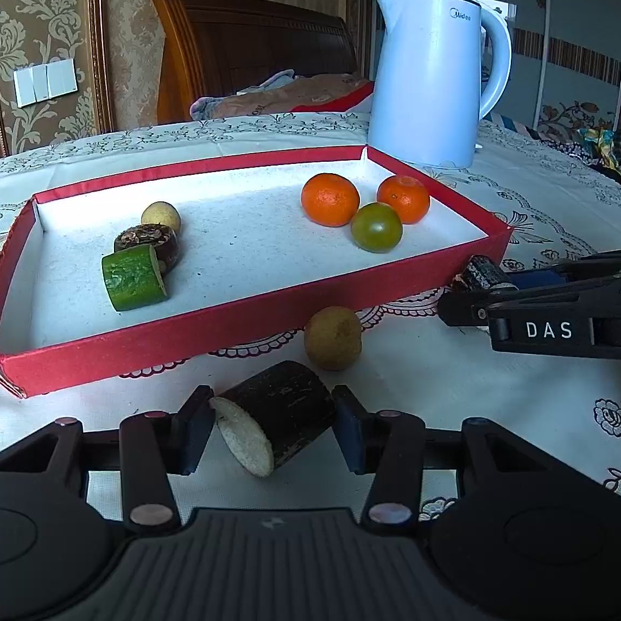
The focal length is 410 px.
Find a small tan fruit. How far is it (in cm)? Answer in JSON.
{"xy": [331, 334], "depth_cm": 17.7}
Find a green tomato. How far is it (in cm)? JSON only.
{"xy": [376, 226], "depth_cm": 25.2}
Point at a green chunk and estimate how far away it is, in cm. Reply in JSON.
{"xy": [132, 276], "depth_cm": 20.1}
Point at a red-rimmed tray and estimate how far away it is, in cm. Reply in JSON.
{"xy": [259, 268], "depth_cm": 25.4}
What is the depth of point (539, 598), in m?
0.034
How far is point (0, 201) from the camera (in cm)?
36.8
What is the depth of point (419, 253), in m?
0.274
